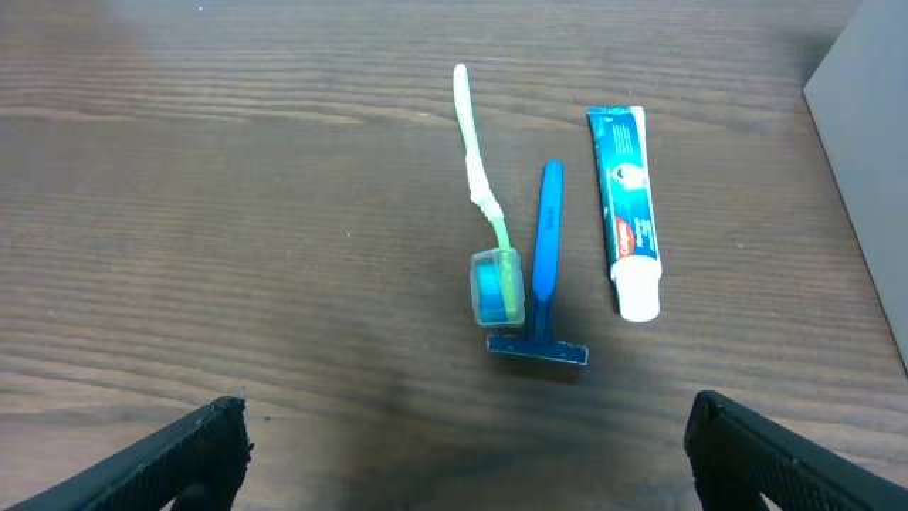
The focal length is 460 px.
Suppose the arm on whichever side of the frame is closer handles the toothpaste tube. Is that the left-side arm? Answer in JSON. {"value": "no"}
Suppose a robot drags the toothpaste tube a little to the left. Relative to the image, is that toward the centre or away from the centre? Answer in JSON. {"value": "toward the centre"}
